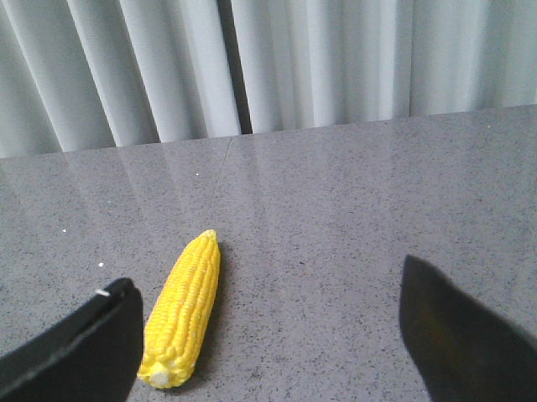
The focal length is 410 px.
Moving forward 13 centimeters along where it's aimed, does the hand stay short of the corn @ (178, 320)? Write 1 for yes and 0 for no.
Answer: 1
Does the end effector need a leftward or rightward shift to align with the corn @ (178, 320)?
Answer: left
